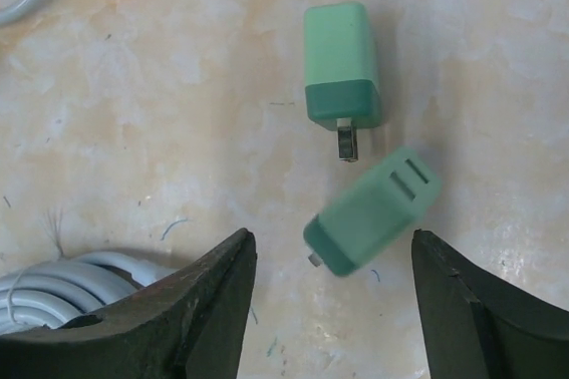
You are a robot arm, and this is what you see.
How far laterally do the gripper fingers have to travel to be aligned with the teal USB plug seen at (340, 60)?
0.1 centimeters to the right
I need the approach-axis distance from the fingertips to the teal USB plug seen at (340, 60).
6.1 centimeters
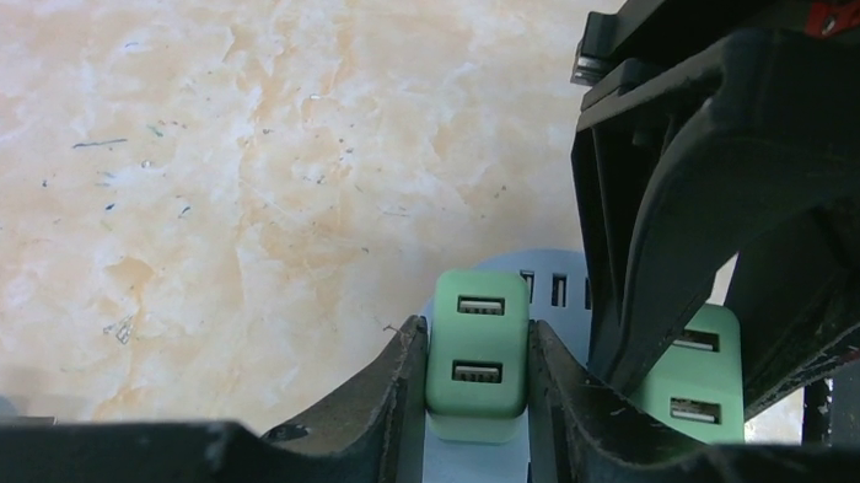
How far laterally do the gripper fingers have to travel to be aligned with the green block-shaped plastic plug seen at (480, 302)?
0.1 centimeters to the right
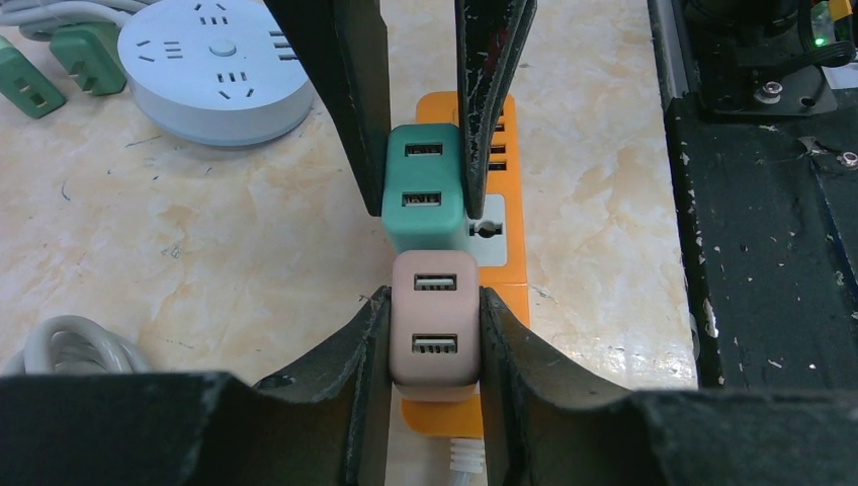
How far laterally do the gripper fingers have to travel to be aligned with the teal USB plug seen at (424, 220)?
0.4 centimeters to the left
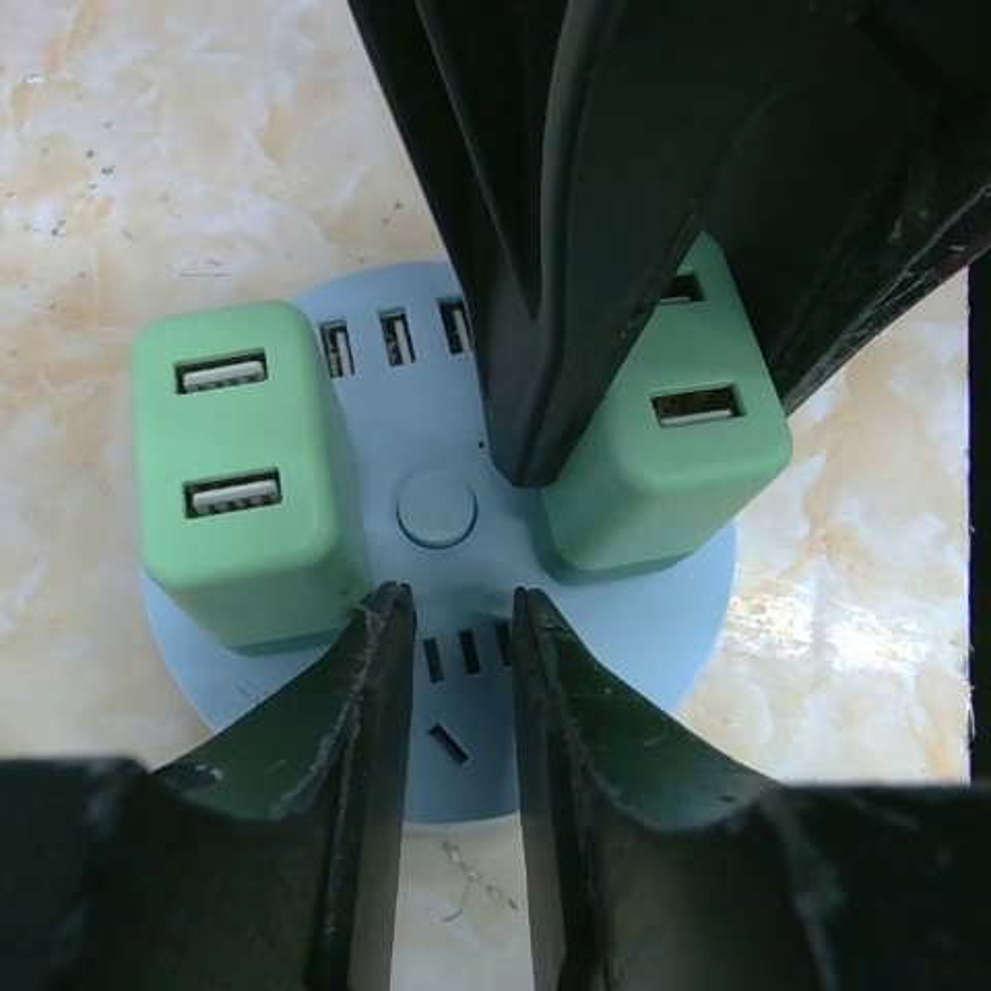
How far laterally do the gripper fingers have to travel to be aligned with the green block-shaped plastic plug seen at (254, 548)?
2.6 centimeters to the left
